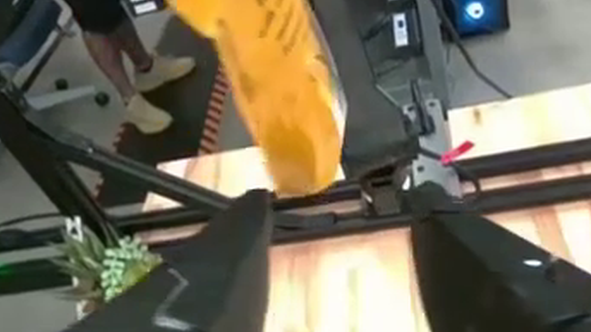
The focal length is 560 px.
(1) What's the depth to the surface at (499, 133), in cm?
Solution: 71.2 cm
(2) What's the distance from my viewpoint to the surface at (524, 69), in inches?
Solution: 81.8 in
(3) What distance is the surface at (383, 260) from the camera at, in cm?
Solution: 63.9 cm
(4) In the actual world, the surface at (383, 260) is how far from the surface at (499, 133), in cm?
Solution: 23.0 cm
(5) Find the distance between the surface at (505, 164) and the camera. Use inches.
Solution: 25.9 in
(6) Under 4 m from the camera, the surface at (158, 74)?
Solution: yep
